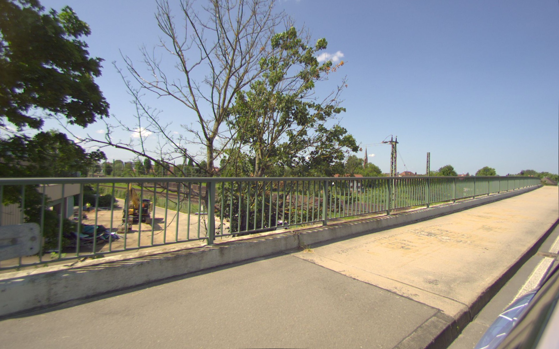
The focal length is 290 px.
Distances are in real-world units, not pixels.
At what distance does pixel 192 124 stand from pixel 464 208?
9514 mm

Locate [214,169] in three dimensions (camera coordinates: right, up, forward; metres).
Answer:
(-1.53, 0.04, 7.16)

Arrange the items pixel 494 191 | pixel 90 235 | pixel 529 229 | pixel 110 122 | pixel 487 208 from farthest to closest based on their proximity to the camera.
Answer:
1. pixel 90 235
2. pixel 494 191
3. pixel 487 208
4. pixel 110 122
5. pixel 529 229

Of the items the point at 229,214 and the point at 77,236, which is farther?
the point at 77,236

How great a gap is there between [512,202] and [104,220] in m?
47.7

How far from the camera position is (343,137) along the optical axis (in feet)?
31.2

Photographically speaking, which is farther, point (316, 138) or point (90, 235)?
point (90, 235)

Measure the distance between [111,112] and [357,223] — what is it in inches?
1888

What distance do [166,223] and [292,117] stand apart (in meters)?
40.3

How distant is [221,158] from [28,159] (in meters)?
6.04

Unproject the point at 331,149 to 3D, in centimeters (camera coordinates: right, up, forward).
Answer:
(185, 70, 953)

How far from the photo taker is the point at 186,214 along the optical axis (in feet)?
169

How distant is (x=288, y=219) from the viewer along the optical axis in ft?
33.4

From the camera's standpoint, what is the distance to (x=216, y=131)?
24.3 ft

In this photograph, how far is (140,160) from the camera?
8.44m

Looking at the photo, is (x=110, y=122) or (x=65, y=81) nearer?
(x=65, y=81)

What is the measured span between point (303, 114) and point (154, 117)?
3809 millimetres

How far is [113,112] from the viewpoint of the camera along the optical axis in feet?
22.4

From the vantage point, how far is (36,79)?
5.03 meters

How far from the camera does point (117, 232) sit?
35787mm

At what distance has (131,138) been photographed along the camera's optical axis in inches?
329

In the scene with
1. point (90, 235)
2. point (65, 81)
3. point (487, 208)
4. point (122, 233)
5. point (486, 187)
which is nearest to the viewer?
point (65, 81)

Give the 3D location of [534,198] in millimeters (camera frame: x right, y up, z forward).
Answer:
(13034, -1323, 14578)
